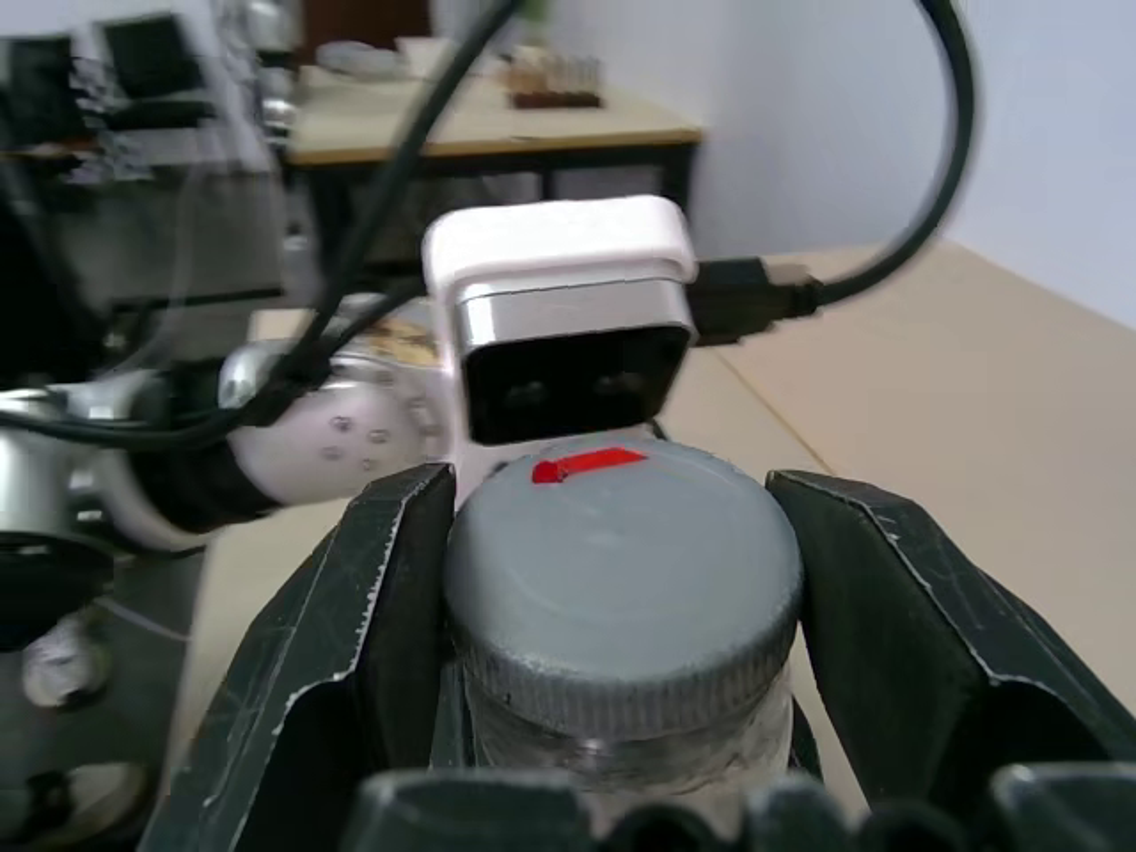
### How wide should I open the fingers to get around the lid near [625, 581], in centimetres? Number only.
4.2

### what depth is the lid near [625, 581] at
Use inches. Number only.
3.2

